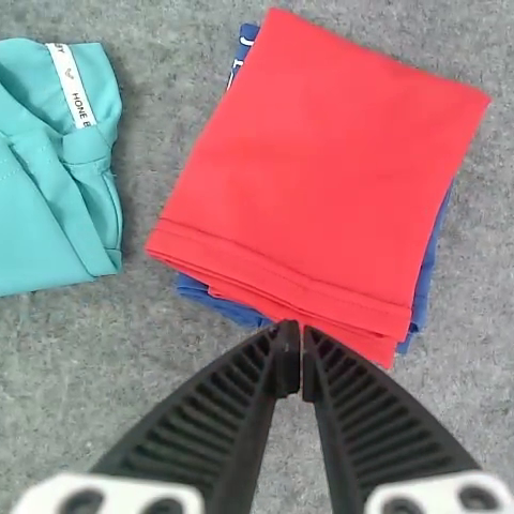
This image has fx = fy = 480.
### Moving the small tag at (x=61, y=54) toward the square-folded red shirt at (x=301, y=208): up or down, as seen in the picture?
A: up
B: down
B: down

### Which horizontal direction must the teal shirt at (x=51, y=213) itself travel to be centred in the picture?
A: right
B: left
A: right

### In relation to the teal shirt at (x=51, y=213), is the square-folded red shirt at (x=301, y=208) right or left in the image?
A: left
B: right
B: right

